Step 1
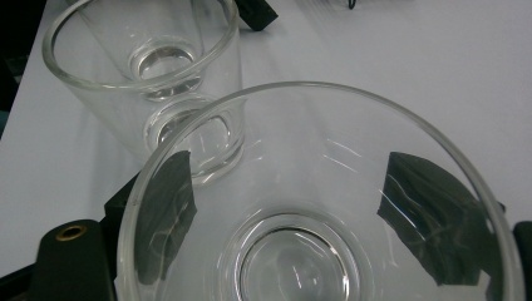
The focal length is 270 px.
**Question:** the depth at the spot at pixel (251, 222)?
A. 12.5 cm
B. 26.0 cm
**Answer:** A

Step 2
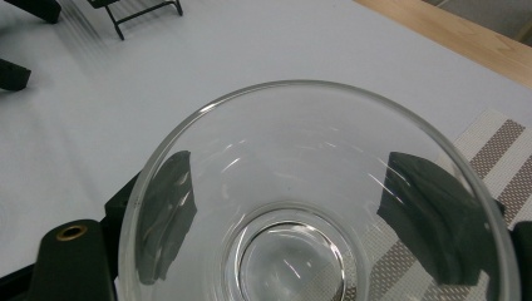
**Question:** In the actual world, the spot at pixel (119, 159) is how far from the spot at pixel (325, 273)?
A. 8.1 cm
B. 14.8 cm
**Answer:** B

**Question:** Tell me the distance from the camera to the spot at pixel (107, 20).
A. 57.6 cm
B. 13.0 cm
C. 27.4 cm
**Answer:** C

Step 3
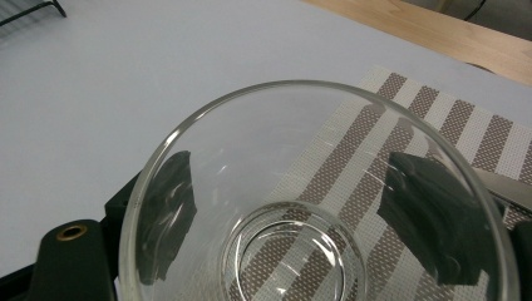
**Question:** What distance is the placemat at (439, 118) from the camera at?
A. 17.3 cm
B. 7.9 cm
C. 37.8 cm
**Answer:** A

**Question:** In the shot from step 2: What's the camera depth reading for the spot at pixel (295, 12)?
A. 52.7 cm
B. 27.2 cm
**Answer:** B

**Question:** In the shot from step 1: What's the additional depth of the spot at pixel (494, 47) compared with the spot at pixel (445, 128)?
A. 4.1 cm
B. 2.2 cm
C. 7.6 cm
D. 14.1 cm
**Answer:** A

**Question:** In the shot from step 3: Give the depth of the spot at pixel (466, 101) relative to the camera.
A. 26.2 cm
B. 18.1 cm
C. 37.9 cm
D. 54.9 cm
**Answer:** B

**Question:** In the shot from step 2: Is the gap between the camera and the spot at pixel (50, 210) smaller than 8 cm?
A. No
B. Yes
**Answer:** A

